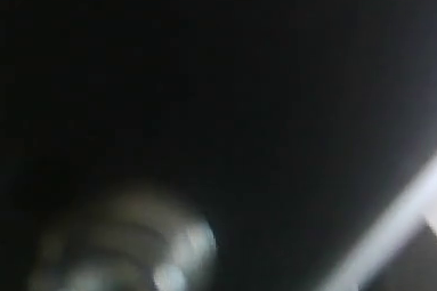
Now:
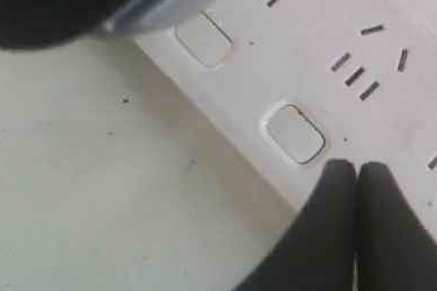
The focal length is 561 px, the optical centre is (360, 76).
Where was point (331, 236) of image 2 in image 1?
on the gripper
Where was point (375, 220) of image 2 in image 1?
on the gripper
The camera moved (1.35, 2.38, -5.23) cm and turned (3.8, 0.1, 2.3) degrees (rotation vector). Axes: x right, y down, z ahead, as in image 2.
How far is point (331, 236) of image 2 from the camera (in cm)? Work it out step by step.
Match in image 1: it moves with the camera, so can't triangulate
Estimated depth ≈ 9.5 cm
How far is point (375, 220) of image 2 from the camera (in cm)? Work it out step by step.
Match in image 1: it moves with the camera, so can't triangulate
Estimated depth ≈ 10.3 cm
